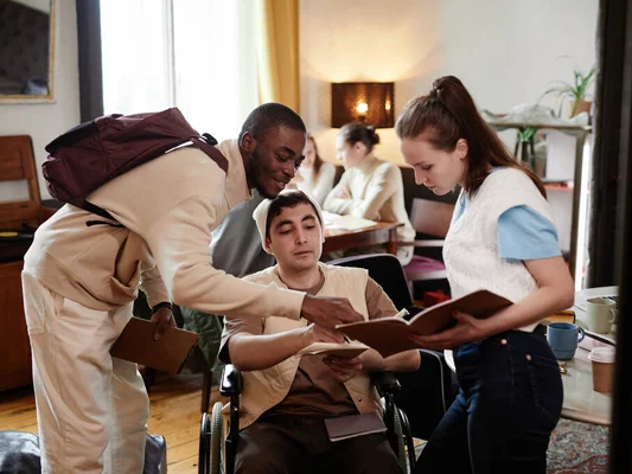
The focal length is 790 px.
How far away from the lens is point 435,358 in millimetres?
2606

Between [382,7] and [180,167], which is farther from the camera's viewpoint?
[382,7]

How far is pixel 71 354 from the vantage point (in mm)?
2139

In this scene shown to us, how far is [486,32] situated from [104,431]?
13.9 feet

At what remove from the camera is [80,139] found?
2030mm

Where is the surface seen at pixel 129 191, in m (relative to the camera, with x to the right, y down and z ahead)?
(-0.46, -0.11, 1.96)

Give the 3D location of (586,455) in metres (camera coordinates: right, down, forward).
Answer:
(1.11, 0.90, 3.28)

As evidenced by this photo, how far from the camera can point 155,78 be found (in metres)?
5.14

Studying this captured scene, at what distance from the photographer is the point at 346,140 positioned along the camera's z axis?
514 centimetres

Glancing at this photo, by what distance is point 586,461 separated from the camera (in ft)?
10.6

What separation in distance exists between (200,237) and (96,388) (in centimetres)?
66

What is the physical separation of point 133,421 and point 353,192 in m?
3.09

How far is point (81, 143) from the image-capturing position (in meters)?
2.03

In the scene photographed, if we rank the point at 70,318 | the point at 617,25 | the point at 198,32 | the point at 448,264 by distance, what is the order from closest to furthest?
1. the point at 448,264
2. the point at 70,318
3. the point at 617,25
4. the point at 198,32

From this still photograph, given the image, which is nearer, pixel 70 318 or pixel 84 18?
pixel 70 318

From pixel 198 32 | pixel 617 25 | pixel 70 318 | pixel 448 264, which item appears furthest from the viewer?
pixel 198 32

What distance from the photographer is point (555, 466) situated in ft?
10.4

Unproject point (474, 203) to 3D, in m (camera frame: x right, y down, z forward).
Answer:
(0.35, -0.07, 1.73)

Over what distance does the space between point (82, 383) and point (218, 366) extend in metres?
1.45

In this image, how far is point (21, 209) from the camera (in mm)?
4273

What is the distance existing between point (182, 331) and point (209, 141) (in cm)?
55

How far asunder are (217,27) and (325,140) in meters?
1.37
